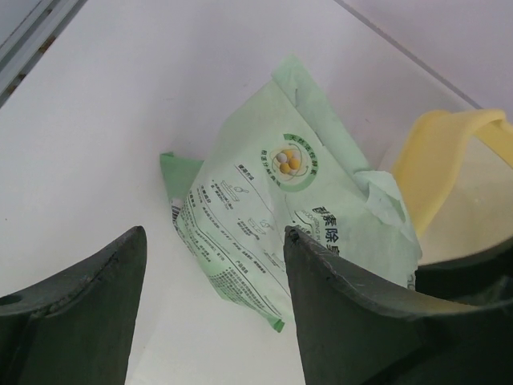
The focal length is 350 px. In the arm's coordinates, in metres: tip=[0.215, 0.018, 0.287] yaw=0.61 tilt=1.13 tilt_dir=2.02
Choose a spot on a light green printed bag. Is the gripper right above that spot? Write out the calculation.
Light green printed bag: pixel (285, 174)
Where the gripper would land: (142, 259)
Error right in the image ≈ 0.085 m
Error up in the image ≈ 0.057 m
Image right, in the arm's axes = (cos(yaw), sin(yaw)) = (cos(0.61), sin(0.61)) = (0.820, 0.573)
Image up, in the arm's axes = (-sin(yaw), cos(yaw)) = (-0.573, 0.820)
Move = error right · image right + error up · image up = 0.085 · (0.820, 0.573) + 0.057 · (-0.573, 0.820) = (0.037, 0.095) m
New position = tip + move = (0.215, 0.018) + (0.037, 0.095) = (0.252, 0.113) m
Length of the move = √(0.037² + 0.095²) = 0.102 m
Lined up (within 0.02 m)? 0.102 ≥ 0.02, so no
